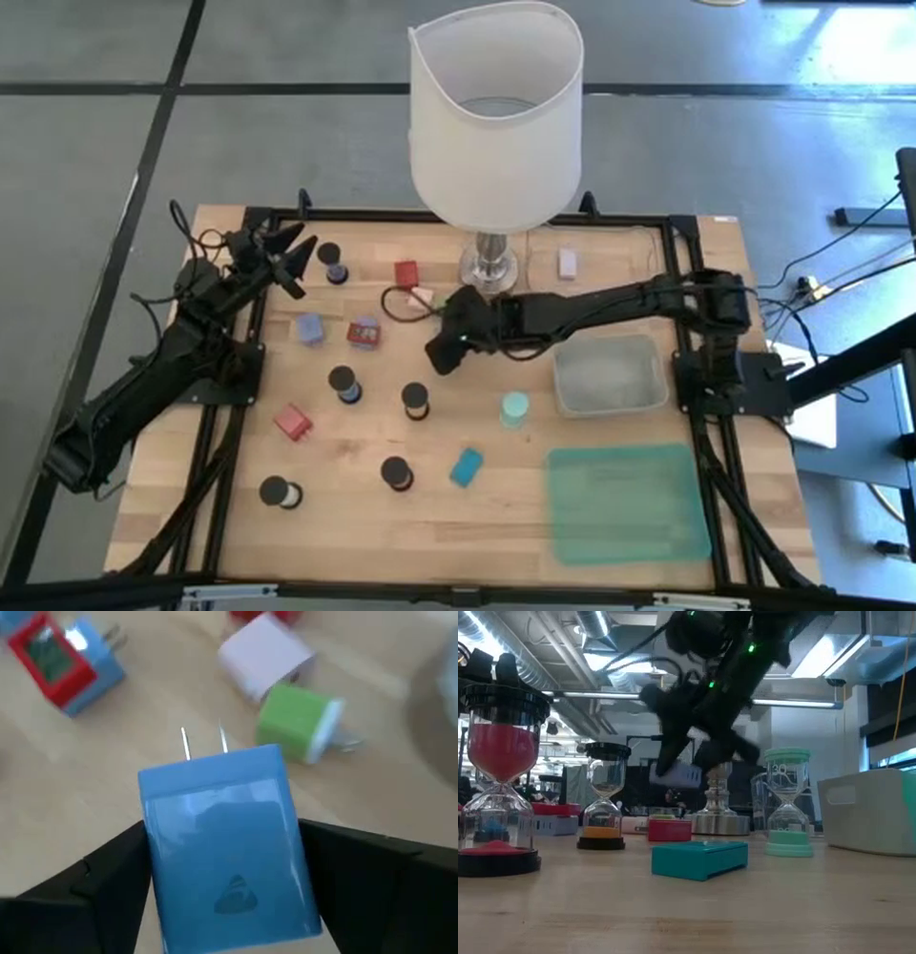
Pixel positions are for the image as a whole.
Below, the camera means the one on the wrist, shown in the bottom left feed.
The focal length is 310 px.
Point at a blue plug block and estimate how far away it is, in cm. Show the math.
Pixel: (226, 839)
Endpoints: (150, 851), (299, 828)
Span in the image = √((299 - 150)² + (851 - 828)²) = 151 px
Physical span ≈ 4.3 cm
Distance = focal length · physical span / span in the image = 310 · 4.3 / 151 = 8.8 cm
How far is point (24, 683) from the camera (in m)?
0.249
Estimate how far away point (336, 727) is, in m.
0.184
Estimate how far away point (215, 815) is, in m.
0.088
